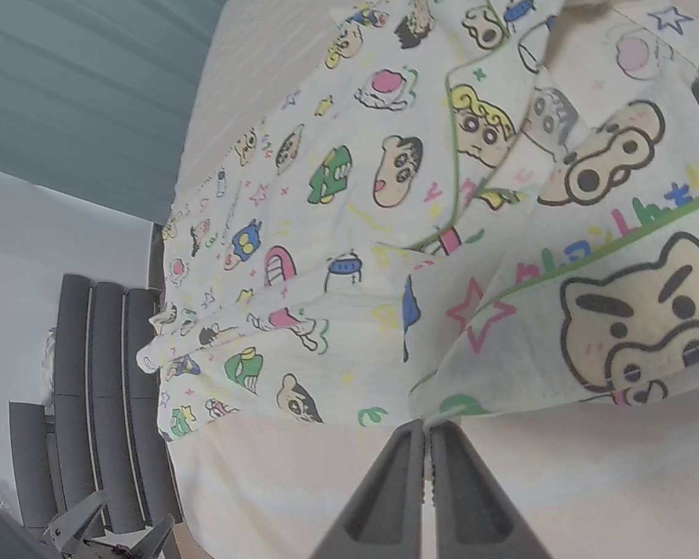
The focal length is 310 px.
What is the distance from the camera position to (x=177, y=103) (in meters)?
1.34

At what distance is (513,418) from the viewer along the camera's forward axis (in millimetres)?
117

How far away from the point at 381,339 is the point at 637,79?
0.656 ft

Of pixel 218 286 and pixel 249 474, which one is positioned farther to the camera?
pixel 218 286

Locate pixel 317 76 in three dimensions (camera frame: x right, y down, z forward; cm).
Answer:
(-3.8, -19.3, 27.4)

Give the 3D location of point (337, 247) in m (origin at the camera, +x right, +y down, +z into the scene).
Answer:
(-0.008, -0.021, 0.209)

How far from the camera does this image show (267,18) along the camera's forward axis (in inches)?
19.37

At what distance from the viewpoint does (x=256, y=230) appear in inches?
11.20

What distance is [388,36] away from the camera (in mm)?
219

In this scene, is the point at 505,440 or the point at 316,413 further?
the point at 316,413

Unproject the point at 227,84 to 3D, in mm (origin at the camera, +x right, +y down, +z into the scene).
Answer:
(-234, -341, 504)

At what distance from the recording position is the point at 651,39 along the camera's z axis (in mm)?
92

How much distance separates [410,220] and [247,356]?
0.16 metres

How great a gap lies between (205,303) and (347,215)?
0.654 ft

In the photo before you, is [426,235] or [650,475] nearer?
[650,475]

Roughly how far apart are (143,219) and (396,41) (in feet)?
7.14

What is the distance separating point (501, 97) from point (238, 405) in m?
0.28

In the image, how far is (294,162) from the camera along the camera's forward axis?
10.61 inches

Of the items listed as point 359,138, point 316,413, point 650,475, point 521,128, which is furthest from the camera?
point 359,138

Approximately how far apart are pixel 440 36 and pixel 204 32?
4.665 ft

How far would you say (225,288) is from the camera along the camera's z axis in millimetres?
300

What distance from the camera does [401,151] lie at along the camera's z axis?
0.19 metres

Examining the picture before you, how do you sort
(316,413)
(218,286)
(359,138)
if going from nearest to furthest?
(316,413) → (359,138) → (218,286)
